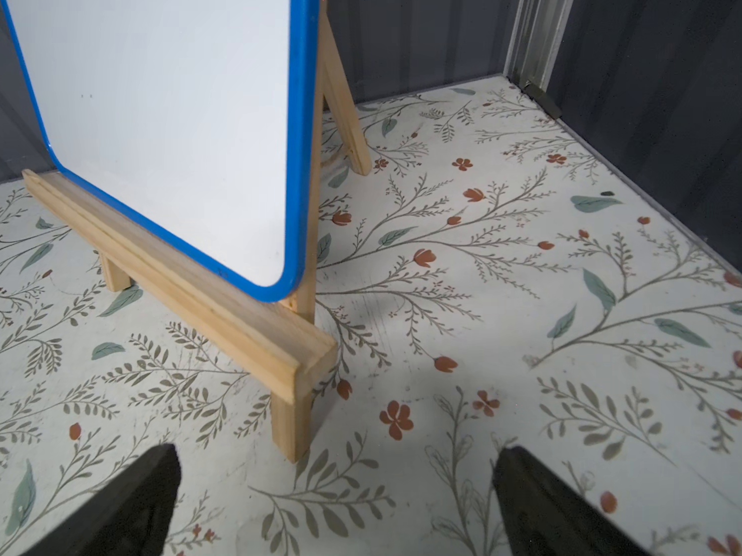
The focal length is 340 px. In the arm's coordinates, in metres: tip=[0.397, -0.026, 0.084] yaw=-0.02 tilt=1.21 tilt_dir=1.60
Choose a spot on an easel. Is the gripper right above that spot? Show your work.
Easel: pixel (291, 363)
Going straight down, the gripper lands at: (362, 516)
Offset right in the picture ≈ -0.013 m
Offset up in the picture ≈ 0.021 m
Picture right, in the arm's axes = (cos(yaw), sin(yaw)) = (cos(-0.02), sin(-0.02)) = (1.000, -0.020)
Picture up, in the arm's axes = (-sin(yaw), cos(yaw)) = (0.020, 1.000)
Move = offset right × picture right + offset up × picture up = -0.013 × (1.000, -0.020) + 0.021 × (0.020, 1.000) = (-0.013, 0.021) m
New position = tip + move = (0.397, -0.026) + (-0.013, 0.021) = (0.384, -0.005) m
Distance to move = √((-0.013)² + 0.021²) = 0.025 m
Lined up (within 0.02 m)? 0.025 ≥ 0.02, so no
